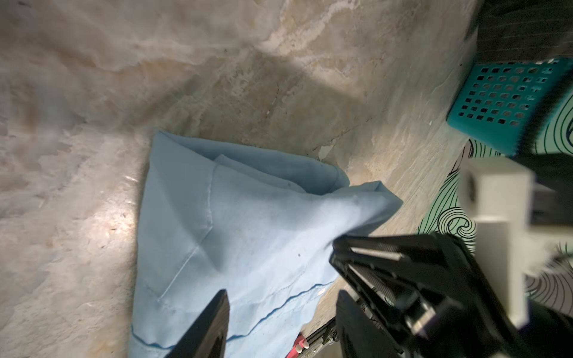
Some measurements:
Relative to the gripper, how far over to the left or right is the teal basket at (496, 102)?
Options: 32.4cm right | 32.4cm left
32.4cm right
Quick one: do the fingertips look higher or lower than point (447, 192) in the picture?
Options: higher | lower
lower
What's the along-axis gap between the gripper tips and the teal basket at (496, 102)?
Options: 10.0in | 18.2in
10.0in
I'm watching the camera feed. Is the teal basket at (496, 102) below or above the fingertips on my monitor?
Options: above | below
above
